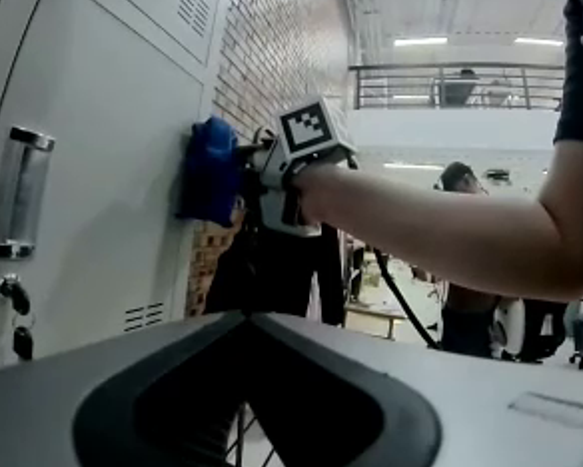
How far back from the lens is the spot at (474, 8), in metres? 3.611 metres.
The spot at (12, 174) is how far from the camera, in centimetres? Estimated at 17.2 centimetres.
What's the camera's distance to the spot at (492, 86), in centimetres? Depth: 384.7 centimetres.
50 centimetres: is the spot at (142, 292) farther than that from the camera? no
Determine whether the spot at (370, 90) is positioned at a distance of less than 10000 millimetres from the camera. yes
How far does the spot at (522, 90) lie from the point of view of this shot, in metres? Maybe 3.811 metres.
